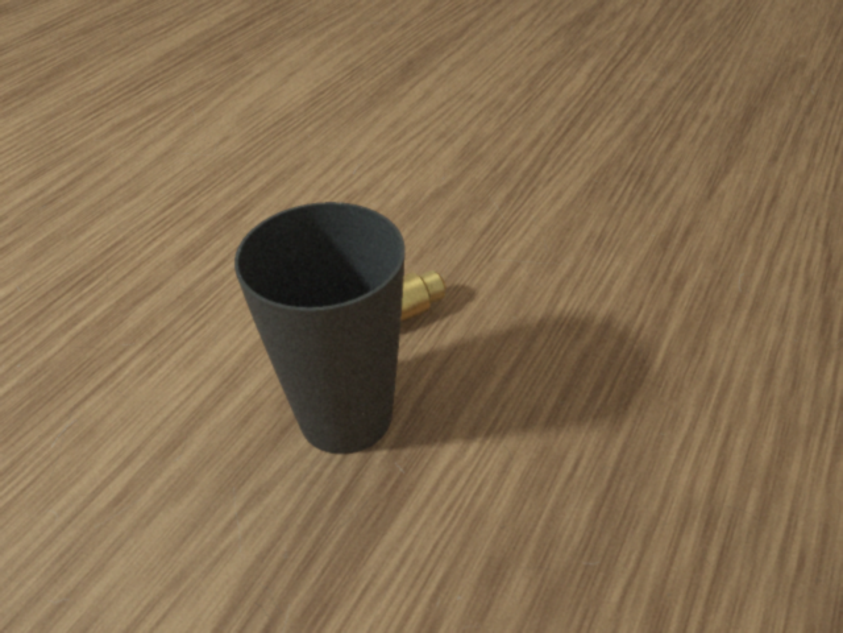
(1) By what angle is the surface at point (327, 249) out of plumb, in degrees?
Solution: 5
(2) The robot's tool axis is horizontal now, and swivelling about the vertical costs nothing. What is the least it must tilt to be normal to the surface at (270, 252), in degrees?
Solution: 5
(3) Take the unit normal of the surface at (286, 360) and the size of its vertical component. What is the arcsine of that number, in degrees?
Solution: 6
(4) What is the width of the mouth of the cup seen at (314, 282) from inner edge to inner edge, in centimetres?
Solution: 6
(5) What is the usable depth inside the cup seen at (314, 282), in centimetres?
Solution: 10
